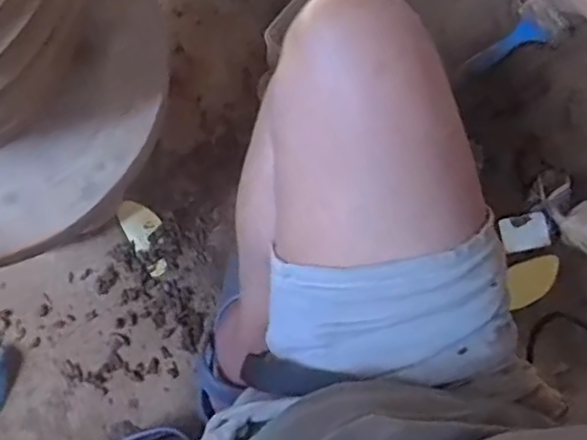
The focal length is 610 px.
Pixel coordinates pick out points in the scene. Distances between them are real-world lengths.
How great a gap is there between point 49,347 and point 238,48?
499 millimetres

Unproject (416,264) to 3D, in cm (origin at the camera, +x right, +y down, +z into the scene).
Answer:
(8.9, 3.1, 46.8)

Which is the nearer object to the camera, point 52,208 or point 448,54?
point 52,208

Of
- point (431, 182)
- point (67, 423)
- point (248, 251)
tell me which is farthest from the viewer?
point (67, 423)

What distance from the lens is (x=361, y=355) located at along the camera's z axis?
0.500 m

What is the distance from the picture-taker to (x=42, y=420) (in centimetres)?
76.4

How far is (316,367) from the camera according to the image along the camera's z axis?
51.6 centimetres

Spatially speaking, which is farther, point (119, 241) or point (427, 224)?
point (119, 241)

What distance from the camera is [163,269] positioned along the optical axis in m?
0.815

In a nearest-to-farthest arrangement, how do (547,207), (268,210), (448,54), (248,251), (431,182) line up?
1. (431,182)
2. (268,210)
3. (248,251)
4. (547,207)
5. (448,54)

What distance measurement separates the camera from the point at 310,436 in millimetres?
393

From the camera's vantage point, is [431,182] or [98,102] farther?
[98,102]

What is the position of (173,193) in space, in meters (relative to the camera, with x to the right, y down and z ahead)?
(-0.169, -0.038, 0.843)

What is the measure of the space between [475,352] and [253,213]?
212 mm

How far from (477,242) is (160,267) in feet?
1.526

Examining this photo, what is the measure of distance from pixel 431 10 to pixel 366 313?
2.066 feet

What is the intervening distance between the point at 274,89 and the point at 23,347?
50.8cm

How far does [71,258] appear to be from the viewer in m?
0.803

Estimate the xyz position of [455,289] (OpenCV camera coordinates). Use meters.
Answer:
(0.117, 0.049, 0.471)

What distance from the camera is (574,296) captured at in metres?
0.834

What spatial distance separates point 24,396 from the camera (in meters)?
0.766

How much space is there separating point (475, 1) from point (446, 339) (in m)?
0.612

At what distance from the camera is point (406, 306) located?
18.66 inches
